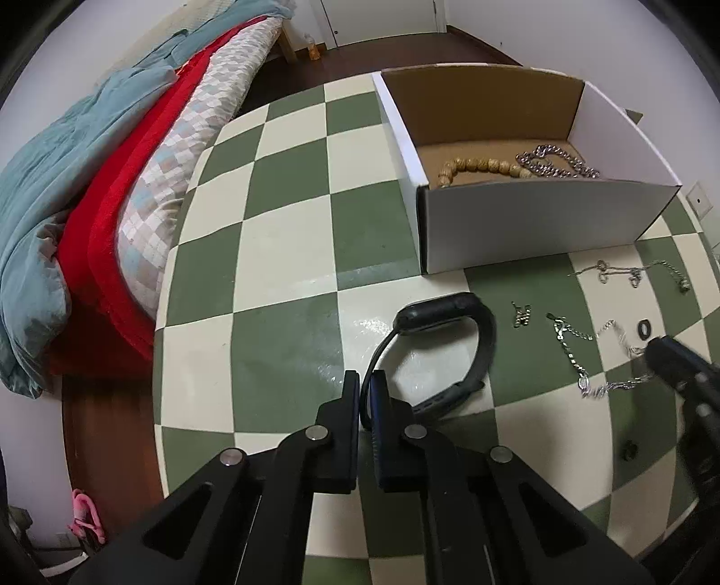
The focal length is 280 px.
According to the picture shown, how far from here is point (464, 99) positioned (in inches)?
5.87

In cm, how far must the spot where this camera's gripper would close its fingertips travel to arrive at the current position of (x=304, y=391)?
3.8

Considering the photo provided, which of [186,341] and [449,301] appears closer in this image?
[449,301]

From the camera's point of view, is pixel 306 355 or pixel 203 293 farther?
pixel 203 293

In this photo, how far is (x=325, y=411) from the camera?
9.4cm

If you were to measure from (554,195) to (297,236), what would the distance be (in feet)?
0.521

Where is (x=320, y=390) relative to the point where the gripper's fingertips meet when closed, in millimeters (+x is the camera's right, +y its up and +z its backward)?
(-23, -12, -15)

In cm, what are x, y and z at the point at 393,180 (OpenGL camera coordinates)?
(2.3, 9.1, -18.6)

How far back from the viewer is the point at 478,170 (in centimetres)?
17.3

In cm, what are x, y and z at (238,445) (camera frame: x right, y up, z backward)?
(-7.6, -8.6, -14.2)

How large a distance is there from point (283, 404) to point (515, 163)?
0.236 metres

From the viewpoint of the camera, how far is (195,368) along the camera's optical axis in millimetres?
166

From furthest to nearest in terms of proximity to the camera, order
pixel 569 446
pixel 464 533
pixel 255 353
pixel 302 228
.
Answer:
pixel 302 228 > pixel 255 353 > pixel 569 446 > pixel 464 533

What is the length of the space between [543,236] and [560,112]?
0.145 metres

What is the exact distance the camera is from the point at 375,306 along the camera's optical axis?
156mm

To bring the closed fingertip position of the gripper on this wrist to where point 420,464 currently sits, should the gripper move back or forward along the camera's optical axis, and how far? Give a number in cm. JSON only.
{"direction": "back", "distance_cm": 6.2}

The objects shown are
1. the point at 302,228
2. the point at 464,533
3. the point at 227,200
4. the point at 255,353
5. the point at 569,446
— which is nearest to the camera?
the point at 464,533

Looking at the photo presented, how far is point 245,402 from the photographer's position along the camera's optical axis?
0.151 m

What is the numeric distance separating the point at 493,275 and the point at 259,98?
174.3cm

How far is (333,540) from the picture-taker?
4.42 inches

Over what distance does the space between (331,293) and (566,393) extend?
15.0cm

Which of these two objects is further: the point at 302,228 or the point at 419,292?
the point at 302,228

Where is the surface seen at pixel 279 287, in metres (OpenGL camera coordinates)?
(-0.053, 0.011, -0.173)

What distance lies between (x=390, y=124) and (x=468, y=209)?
55 mm

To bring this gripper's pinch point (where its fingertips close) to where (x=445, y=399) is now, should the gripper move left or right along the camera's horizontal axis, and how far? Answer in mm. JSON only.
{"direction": "right", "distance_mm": 40}

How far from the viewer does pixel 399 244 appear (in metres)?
0.166

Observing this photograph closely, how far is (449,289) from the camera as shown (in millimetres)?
150
